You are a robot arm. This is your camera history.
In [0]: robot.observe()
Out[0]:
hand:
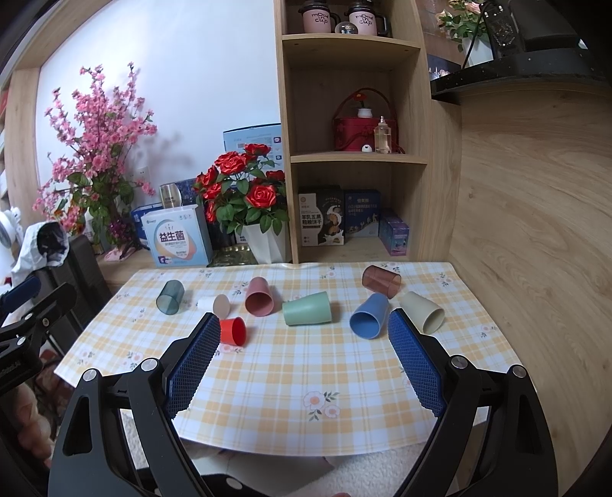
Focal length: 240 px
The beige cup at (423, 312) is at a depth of 17.7 in.
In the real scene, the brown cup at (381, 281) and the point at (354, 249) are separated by 13.4 in, point to point.
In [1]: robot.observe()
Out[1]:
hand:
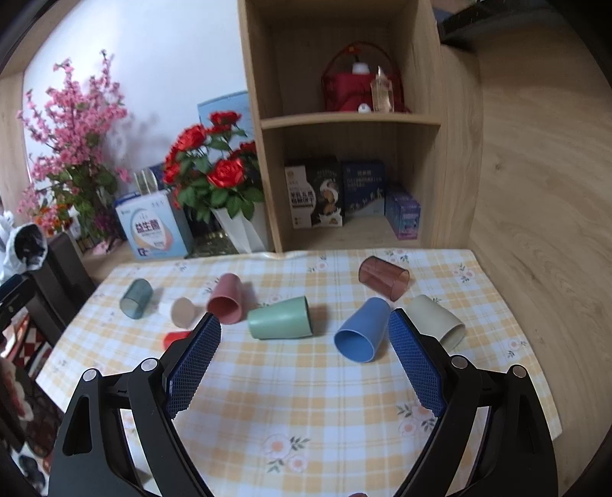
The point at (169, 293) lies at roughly 21.5 in from the camera.
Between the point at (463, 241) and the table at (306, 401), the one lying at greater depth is the point at (463, 241).
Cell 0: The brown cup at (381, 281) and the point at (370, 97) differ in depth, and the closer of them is the brown cup at (381, 281).
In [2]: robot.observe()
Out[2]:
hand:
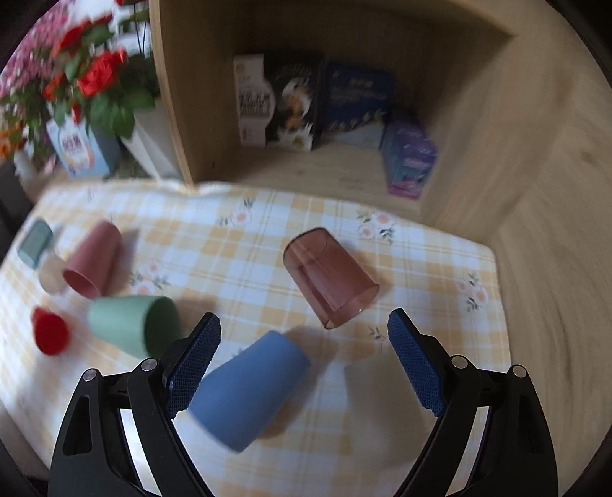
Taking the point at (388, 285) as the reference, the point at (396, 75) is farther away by 4.8 in.
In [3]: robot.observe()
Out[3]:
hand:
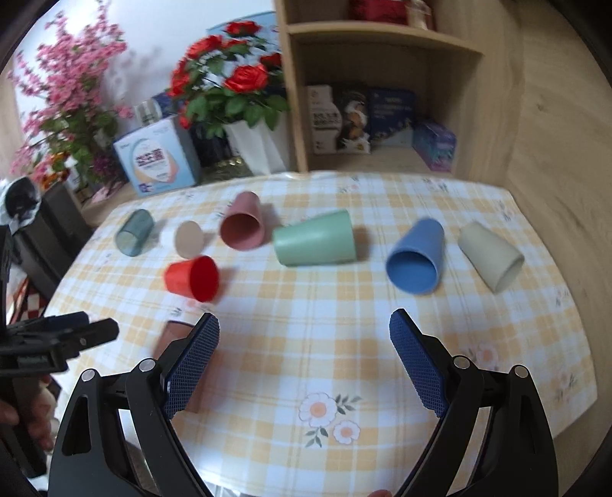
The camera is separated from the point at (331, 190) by 18.6 in.
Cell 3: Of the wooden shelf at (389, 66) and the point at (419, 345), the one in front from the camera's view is the point at (419, 345).
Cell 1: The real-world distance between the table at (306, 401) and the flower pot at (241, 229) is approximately 17.4 in.
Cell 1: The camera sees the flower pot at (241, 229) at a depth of 23.5 in.
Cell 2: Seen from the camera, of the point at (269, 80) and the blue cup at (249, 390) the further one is the point at (269, 80).
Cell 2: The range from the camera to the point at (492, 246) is 12.5 in.
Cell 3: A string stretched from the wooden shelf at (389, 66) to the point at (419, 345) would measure 32.2 in.
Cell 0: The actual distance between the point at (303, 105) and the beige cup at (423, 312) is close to 33.6 in.
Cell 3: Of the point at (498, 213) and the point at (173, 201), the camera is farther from the point at (173, 201).
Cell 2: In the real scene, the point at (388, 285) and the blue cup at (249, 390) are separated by 8.1 in, point to point.
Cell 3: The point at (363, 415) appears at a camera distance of 7.5 in.
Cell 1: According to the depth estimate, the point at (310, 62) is 23.8 in from the camera.
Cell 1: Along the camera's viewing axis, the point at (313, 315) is 17.5 in out.
